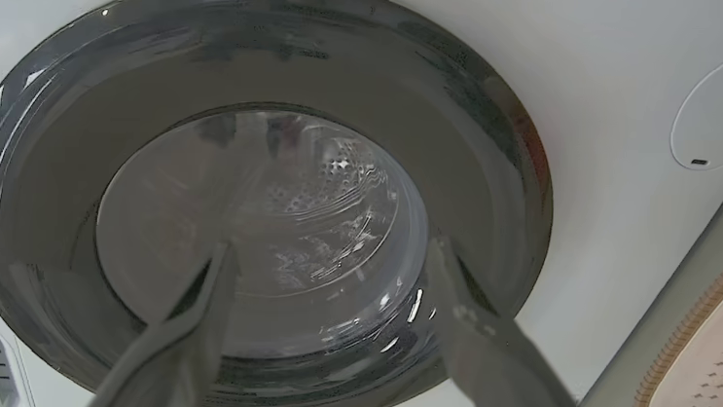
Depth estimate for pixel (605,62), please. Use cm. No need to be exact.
32 cm.
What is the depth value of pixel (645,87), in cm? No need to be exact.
34 cm.
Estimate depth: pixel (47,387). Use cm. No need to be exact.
49 cm.
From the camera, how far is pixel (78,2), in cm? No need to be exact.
28 cm.
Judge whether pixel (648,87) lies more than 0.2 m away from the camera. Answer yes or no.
Yes.
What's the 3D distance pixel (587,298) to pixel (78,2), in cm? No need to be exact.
49 cm.
